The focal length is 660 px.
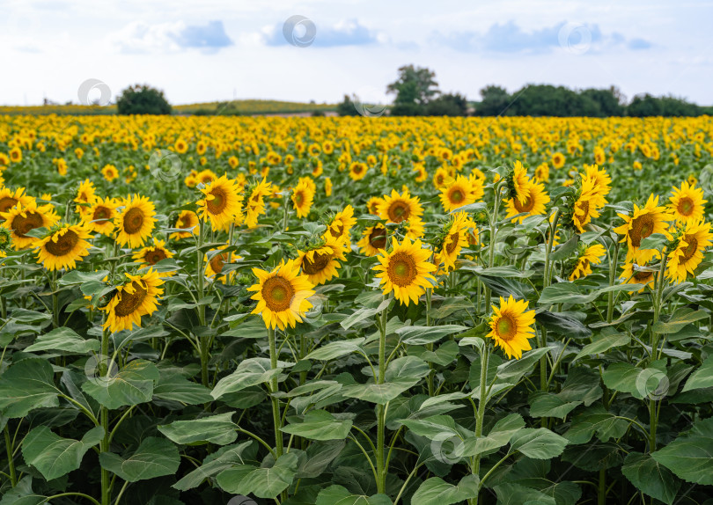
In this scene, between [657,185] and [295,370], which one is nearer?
[295,370]

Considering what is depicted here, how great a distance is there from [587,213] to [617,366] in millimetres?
603

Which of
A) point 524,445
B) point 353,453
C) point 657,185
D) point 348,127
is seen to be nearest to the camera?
point 524,445

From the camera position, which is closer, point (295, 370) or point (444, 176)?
point (295, 370)

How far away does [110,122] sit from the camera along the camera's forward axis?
22703 millimetres

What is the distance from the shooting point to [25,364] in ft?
7.65

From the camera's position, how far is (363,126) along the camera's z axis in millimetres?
21844

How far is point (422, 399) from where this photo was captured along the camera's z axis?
234 centimetres

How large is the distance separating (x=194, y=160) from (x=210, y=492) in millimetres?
13253

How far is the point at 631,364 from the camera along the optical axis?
7.51 ft

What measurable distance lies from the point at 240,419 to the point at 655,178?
450 inches

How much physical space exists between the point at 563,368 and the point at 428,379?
87 centimetres

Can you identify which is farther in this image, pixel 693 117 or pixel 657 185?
pixel 693 117

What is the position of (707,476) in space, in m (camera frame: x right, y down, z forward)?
(1.02, 0.65, 1.92)

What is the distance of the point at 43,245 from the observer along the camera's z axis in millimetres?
2801

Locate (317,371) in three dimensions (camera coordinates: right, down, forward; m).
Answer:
(-0.18, 0.56, 3.08)

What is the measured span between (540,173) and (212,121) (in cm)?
1549

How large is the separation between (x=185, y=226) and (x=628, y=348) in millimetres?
2378

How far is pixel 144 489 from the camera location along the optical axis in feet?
8.13

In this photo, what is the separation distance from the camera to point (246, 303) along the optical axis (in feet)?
9.28

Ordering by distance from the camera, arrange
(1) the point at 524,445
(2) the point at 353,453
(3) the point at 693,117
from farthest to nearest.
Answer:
(3) the point at 693,117, (2) the point at 353,453, (1) the point at 524,445

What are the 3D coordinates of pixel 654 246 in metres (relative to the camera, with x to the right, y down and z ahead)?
(0.97, -0.02, 2.15)

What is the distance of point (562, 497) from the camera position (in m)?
2.18
